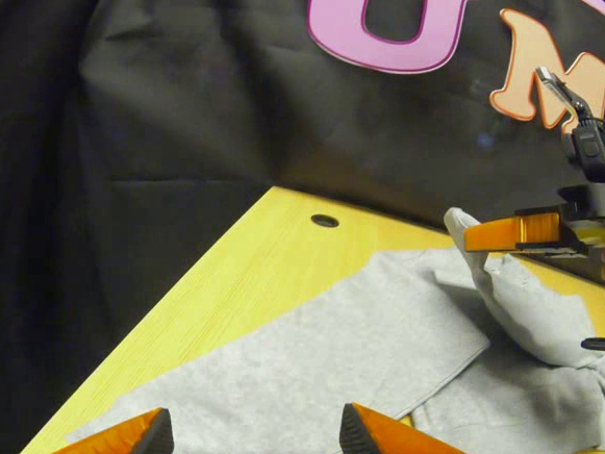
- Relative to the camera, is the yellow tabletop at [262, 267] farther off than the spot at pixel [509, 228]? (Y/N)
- Y
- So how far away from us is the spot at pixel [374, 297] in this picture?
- around 15.8 inches
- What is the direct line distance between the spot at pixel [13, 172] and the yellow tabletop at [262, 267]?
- around 16.2 inches
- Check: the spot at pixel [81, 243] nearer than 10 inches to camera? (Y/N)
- N
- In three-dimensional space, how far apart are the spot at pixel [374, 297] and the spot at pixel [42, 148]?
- around 22.6 inches
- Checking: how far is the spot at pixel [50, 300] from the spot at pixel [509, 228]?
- around 27.4 inches
